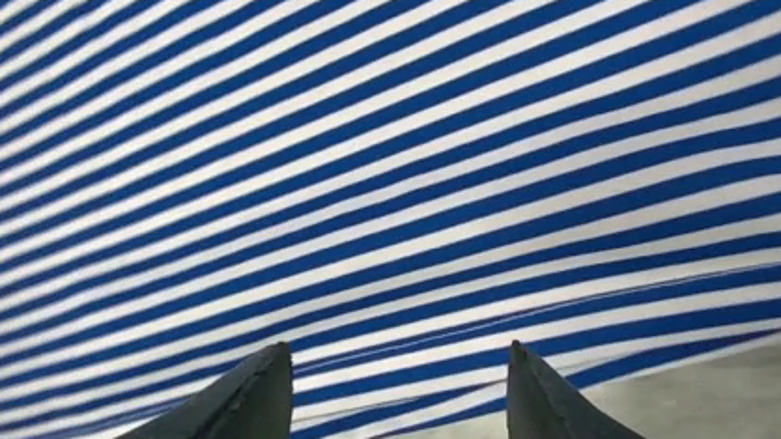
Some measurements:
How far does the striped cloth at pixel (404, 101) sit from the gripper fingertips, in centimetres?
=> 10.3
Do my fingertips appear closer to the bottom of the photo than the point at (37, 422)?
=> no
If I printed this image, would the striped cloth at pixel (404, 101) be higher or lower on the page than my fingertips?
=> higher
